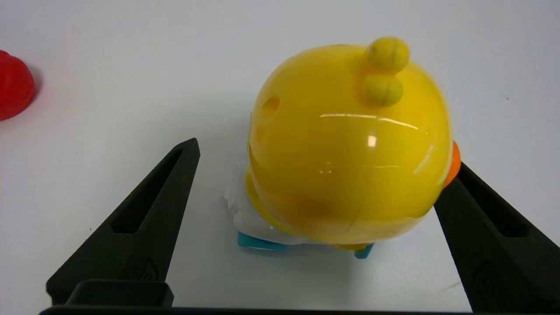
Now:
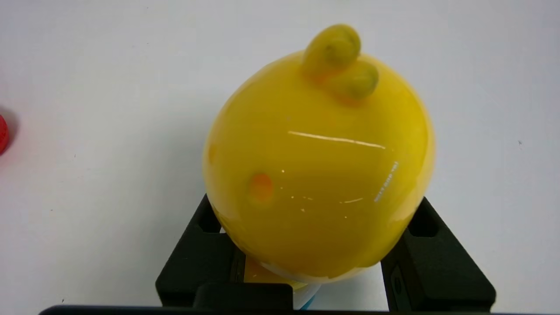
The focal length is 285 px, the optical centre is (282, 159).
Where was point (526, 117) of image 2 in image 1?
[504, 90]
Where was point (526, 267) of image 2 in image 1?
hidden
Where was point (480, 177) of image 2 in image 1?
[462, 141]
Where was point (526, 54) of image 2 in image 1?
[506, 36]
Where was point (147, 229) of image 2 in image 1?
hidden
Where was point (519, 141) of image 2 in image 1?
[498, 111]
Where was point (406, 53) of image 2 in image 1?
[398, 33]
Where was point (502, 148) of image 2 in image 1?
[482, 117]
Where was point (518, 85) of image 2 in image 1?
[499, 62]
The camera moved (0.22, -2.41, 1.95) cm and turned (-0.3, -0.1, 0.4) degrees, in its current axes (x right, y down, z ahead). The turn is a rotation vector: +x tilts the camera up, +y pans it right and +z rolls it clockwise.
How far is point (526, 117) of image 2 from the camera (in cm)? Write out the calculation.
Same point in image 1: (504, 90)
Lens distortion: small
Corrected for the turn = (504, 90) rotated by (0.3, 0.1, -0.4) degrees = (505, 87)
Parallax in y = 87 - 117 = -30 px
Pixels from centre = 87 - 159 = -72 px
Depth = (focal length × move down - pixels from centre × move ahead) / parallax = (285 × (-2.41) - (-72) × 1.95) / (-30) = (-686.85 - (-140.4)) / (-30) = -546.45 / (-30) = 18.2 cm
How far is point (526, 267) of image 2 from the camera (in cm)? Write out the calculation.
Same point in image 1: hidden, so can't triangulate
Depth by eye ≈ 15.0 cm
